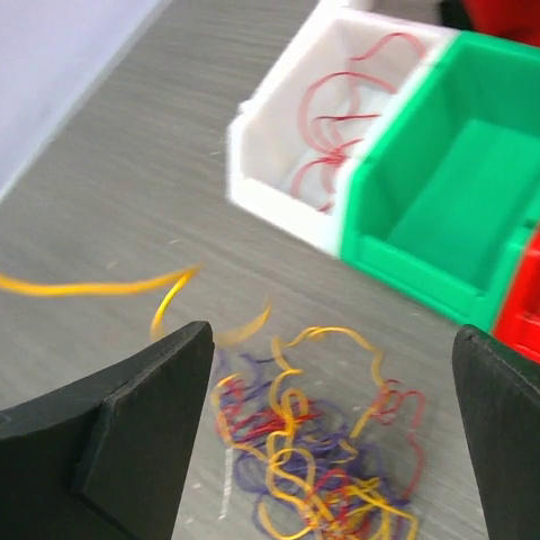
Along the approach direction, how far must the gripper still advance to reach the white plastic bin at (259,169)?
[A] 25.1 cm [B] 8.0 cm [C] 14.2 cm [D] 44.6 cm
[A] 25.1 cm
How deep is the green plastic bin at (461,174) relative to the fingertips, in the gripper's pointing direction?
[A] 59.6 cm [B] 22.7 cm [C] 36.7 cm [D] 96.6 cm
[B] 22.7 cm
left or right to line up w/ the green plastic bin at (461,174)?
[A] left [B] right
[B] right
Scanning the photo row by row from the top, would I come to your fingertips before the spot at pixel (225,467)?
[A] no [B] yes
[B] yes
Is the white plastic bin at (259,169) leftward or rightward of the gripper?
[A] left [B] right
[A] left
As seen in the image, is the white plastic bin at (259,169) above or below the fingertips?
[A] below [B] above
[B] above
